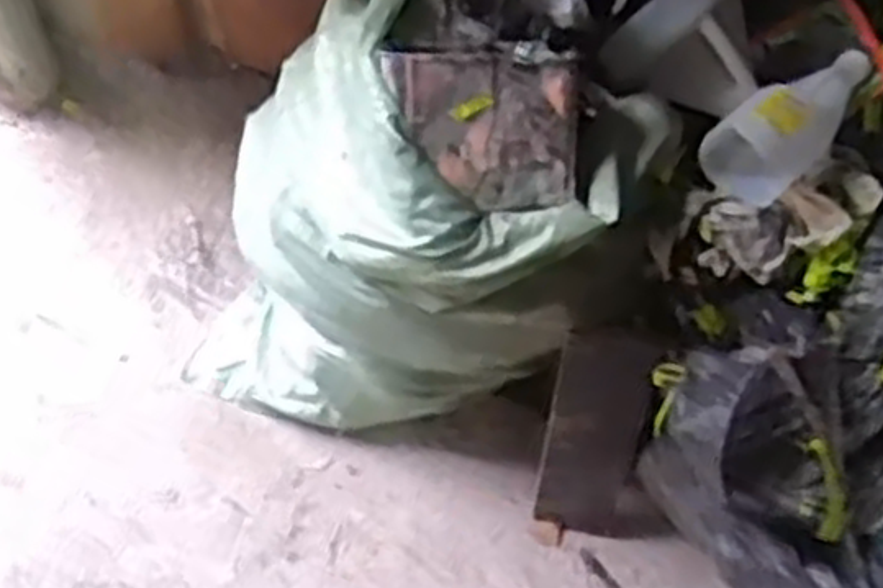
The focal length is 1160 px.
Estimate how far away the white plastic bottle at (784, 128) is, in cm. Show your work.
Edges: (715, 188), (868, 58)
Real size ≈ 18.4 cm
Size in pixels = √((868 - 715)² + (188 - 58)²) = 201 px
Depth = focal length × real size / size in pixels = 1160 × 18.4 / 201 = 106.2 cm
